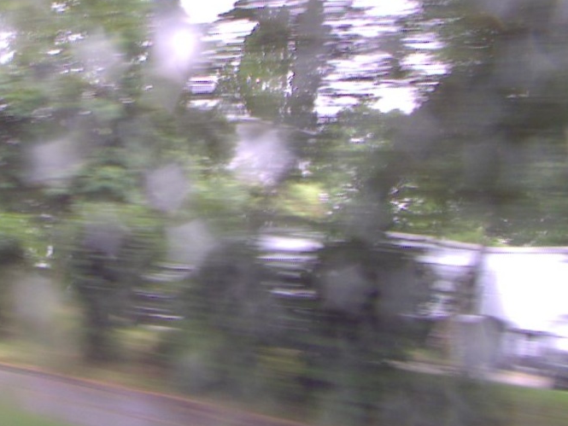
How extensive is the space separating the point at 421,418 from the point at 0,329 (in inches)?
324

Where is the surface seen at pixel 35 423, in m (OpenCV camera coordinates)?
(-2.50, 2.03, 8.11)

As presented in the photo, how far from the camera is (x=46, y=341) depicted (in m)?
13.9

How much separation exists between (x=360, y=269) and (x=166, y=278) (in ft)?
12.4

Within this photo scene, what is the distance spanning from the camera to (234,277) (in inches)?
506

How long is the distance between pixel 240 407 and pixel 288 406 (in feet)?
2.36

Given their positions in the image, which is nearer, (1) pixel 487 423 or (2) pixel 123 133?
(1) pixel 487 423

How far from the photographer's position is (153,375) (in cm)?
1383

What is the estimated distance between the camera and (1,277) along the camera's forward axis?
51.5 feet

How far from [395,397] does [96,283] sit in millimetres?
5407

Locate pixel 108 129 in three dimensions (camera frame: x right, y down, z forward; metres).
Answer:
(-6.30, -2.91, 30.00)

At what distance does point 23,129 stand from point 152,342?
17383mm

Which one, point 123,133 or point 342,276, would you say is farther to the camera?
point 123,133

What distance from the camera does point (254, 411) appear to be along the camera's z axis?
12.3m

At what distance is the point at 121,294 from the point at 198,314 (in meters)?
2.39

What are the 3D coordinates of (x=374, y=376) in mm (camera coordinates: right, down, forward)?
(1247, 2220, 12083)

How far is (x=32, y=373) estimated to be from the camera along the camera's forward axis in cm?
1363

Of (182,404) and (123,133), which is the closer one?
(182,404)

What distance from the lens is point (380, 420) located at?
12186mm

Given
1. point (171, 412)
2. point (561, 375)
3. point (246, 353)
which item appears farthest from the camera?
point (561, 375)

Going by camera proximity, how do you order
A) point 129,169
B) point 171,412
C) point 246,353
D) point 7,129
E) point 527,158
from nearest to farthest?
point 527,158 → point 171,412 → point 246,353 → point 129,169 → point 7,129

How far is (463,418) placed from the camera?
11716mm

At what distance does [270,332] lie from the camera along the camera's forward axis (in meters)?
13.4
